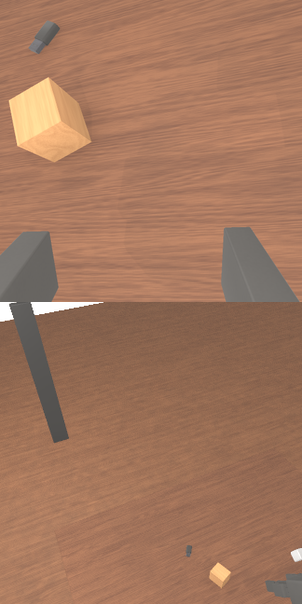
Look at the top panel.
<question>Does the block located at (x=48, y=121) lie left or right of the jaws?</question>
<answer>Should be left.</answer>
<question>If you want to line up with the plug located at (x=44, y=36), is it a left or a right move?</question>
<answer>The answer is left.</answer>
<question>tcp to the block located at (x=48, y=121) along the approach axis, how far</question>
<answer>Approx. 9.9 centimetres.</answer>
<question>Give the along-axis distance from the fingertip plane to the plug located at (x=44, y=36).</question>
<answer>20.1 centimetres along the approach axis.</answer>
